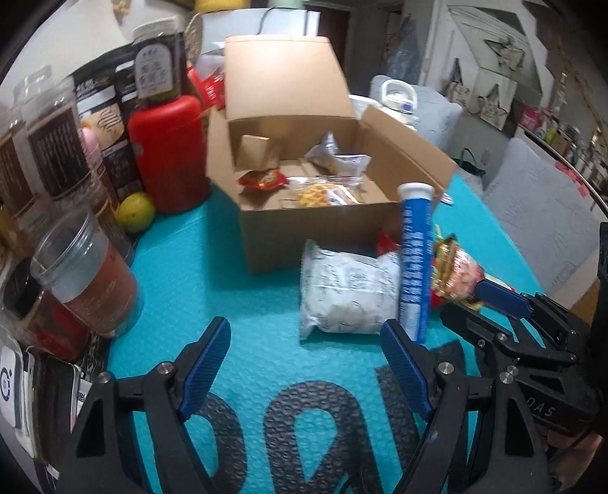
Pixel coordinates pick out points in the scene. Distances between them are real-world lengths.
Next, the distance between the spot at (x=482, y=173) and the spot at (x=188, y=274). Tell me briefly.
Roughly 218.4 centimetres.

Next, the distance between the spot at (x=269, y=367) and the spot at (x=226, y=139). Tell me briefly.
Roughly 25.4 centimetres.

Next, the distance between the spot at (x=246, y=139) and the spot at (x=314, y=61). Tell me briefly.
Roughly 26.5 centimetres.

